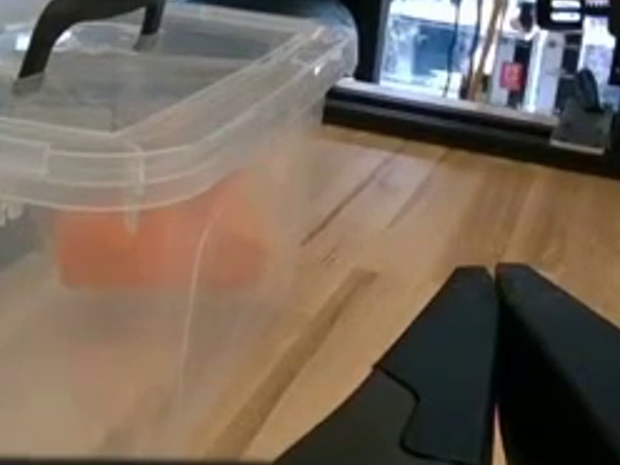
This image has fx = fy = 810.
what depth is the spot at (426, 123) at
Answer:
78.6 centimeters from the camera.
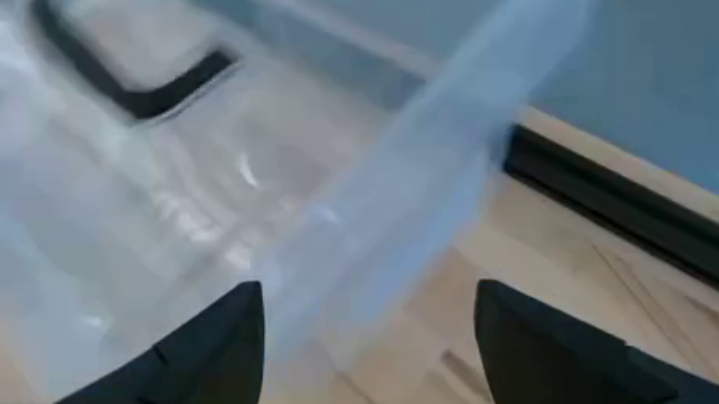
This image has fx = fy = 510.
what depth is the spot at (334, 393) at
Answer:
25.9 centimeters from the camera.
